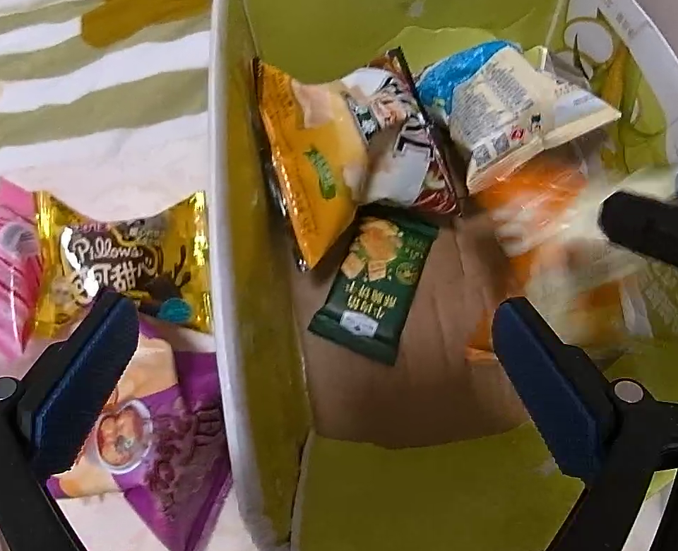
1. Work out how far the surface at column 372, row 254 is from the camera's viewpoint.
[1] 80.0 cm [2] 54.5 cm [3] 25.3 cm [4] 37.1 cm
[3]
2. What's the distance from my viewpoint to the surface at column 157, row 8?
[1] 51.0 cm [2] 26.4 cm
[1]
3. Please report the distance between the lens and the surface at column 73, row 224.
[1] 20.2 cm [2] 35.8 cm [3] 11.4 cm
[1]
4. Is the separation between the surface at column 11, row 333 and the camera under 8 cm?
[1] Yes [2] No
[2]
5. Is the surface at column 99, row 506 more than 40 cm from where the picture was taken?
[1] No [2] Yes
[1]
